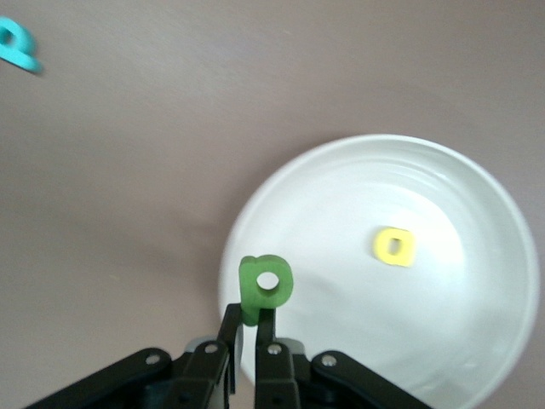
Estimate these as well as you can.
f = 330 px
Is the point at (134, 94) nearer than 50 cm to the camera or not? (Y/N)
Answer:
Y
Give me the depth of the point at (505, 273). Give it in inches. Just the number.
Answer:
8.5
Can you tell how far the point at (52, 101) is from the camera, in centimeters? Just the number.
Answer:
22.1
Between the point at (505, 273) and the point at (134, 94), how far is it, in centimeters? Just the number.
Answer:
27.4
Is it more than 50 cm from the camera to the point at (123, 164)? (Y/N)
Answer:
N
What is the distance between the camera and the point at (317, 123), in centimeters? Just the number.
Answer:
22.2
